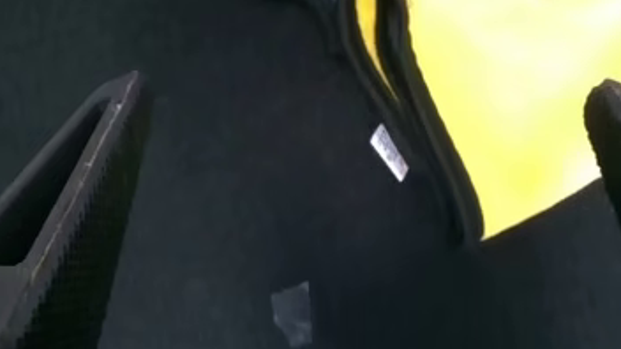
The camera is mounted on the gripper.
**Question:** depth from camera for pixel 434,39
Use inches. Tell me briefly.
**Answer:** Around 9.6 inches.

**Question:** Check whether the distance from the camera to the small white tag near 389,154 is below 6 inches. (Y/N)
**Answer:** N

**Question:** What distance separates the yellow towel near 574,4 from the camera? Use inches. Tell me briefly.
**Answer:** I'd estimate 9.5 inches.

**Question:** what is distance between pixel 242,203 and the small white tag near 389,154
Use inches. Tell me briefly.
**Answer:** approx 2.7 inches

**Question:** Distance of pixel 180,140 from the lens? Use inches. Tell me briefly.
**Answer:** Its depth is about 9.6 inches.

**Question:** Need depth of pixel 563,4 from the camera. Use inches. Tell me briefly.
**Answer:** It's roughly 9.5 inches from the lens.

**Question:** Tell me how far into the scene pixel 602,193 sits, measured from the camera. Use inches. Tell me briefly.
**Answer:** The depth is 10.8 inches.

